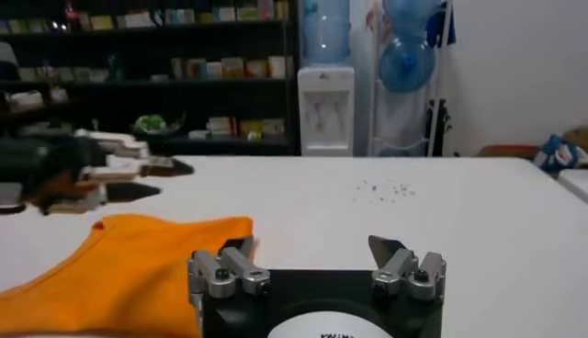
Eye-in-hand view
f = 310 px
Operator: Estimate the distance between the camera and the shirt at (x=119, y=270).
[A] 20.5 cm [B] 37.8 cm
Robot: [B] 37.8 cm
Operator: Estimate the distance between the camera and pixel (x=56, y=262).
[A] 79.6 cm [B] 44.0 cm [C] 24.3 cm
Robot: [B] 44.0 cm
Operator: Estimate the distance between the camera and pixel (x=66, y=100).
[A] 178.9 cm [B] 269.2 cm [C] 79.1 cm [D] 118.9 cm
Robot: [A] 178.9 cm
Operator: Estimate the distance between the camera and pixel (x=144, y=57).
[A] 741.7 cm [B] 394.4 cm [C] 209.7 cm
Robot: [C] 209.7 cm
